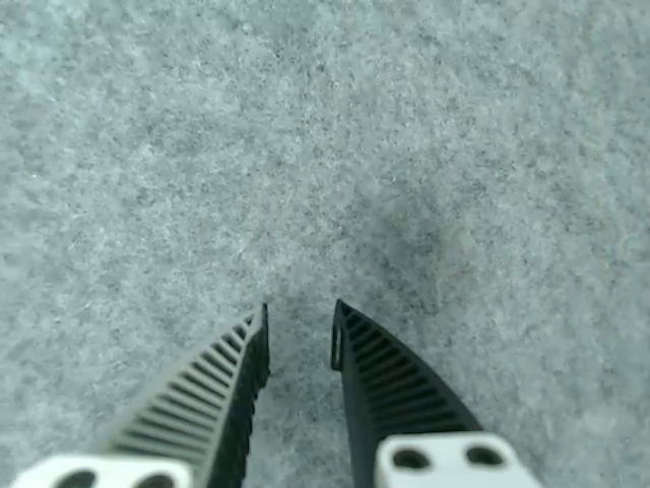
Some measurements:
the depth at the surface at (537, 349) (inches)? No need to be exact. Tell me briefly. The surface at (537, 349) is at a depth of 6 in.
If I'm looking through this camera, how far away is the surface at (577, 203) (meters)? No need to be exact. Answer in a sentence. The surface at (577, 203) lies at roughly 0.17 m from the camera.
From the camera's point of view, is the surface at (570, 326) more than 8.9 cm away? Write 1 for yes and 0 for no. 1
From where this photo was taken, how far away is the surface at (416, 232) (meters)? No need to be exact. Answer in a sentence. The surface at (416, 232) has a depth from the camera of 0.16 m.
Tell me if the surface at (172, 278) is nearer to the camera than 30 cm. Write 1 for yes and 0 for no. 1
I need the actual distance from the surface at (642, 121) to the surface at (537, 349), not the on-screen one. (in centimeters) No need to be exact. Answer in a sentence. The segment joining the surface at (642, 121) and the surface at (537, 349) has a length of 9 cm.
